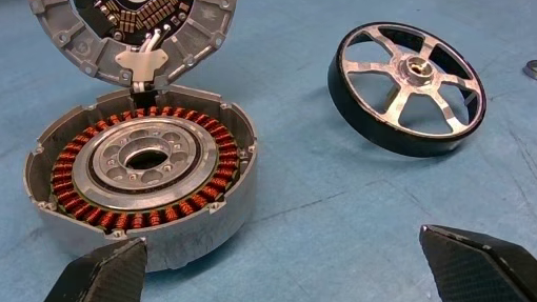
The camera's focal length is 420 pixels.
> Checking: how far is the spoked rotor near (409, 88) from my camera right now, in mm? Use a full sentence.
From the viewpoint of this photo, the spoked rotor near (409, 88) is 207 mm away.
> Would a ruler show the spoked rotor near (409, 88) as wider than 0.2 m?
Nope.
